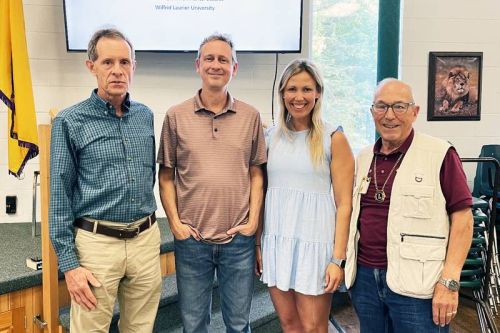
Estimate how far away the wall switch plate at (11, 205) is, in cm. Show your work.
Endpoints: (11, 195), (11, 214)
True size ≈ 14.1 cm
Apparent size = 214 - 195 = 19 px
Focal length ≈ 440 px
Distance from the camera = focal length · true size / apparent size = 440 · 14.1 / 19 = 326.5 cm
